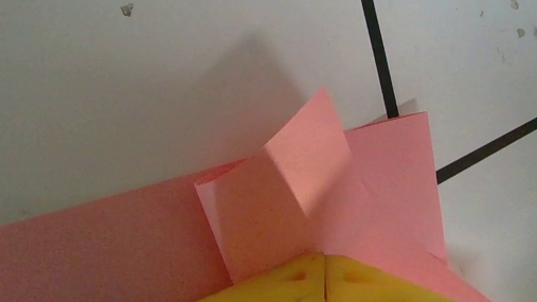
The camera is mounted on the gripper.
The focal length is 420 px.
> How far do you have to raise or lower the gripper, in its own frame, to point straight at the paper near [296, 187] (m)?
0.023 m up
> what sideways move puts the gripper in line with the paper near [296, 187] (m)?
0.005 m to the left
